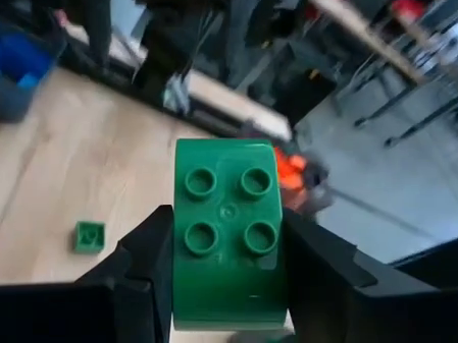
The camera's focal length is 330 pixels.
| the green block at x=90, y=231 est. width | 4 centimetres |
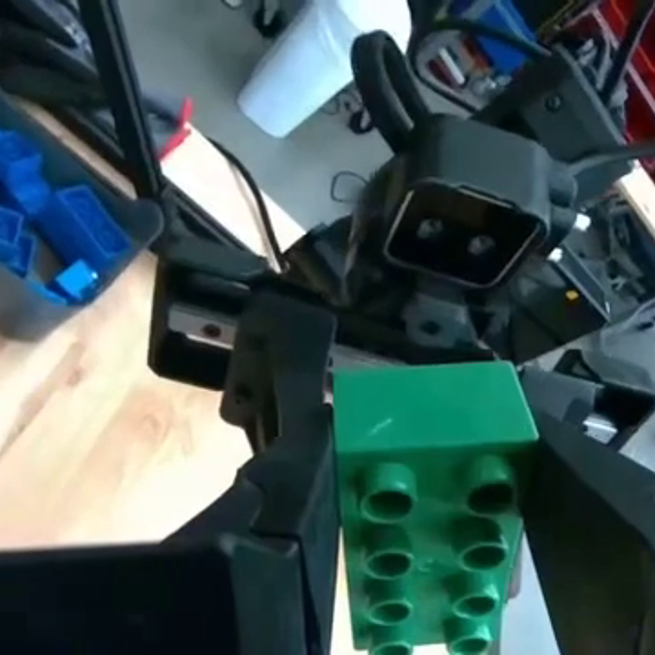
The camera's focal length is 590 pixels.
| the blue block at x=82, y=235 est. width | 7 centimetres |
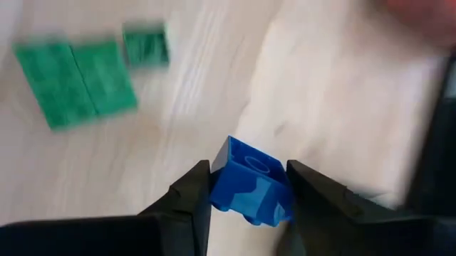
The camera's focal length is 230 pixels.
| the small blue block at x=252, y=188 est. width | 4 centimetres |
